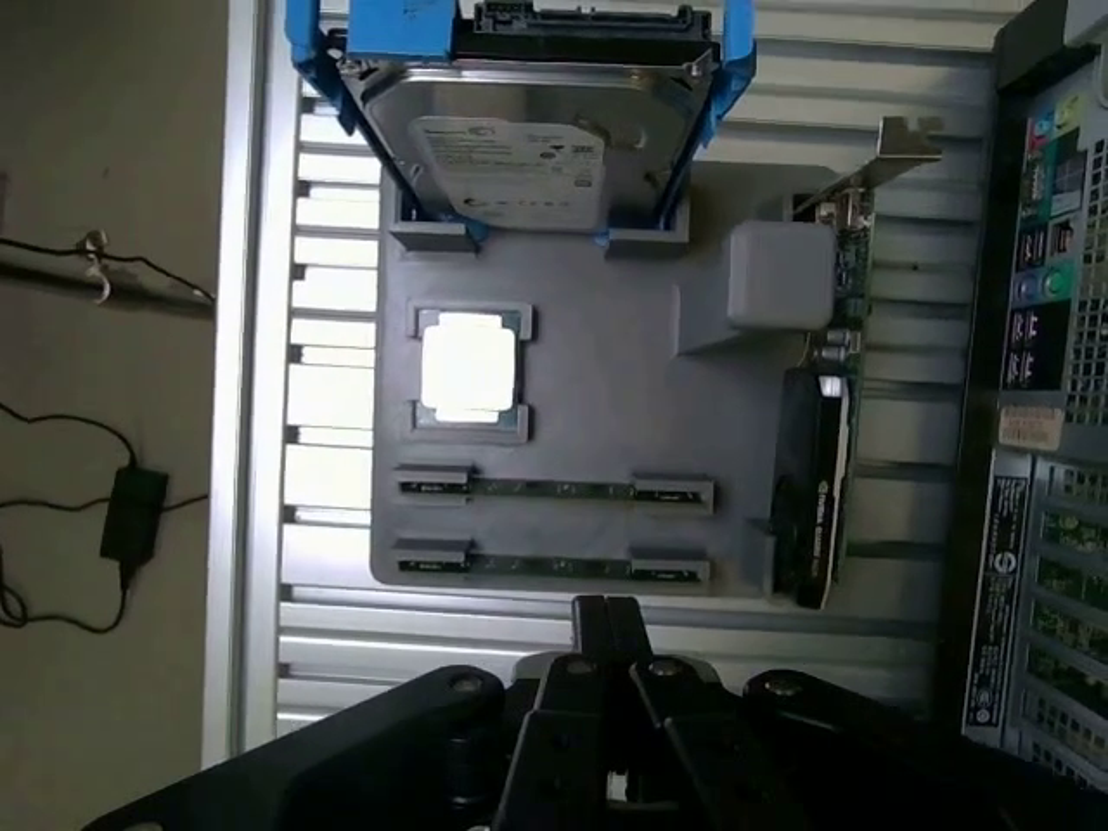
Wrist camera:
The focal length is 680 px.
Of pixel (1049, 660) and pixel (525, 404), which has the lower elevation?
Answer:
Pixel (525, 404) is lower.
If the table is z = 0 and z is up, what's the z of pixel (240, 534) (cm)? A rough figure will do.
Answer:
Its height is 0 cm.
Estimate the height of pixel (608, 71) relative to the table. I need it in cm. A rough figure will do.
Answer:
It's 15 cm up.
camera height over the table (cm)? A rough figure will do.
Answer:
The camera is at 32 cm.
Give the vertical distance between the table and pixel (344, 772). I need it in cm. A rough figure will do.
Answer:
Its height is 24 cm.
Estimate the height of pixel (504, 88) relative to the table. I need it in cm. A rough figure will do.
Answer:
Its height is 14 cm.
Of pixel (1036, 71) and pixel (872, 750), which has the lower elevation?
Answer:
It's pixel (1036, 71).
